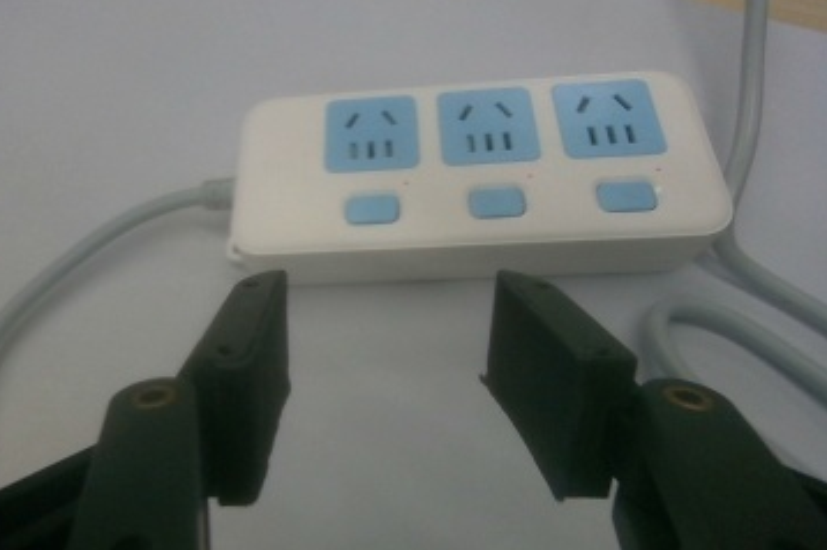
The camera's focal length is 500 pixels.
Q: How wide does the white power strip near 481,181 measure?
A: 2.9 inches.
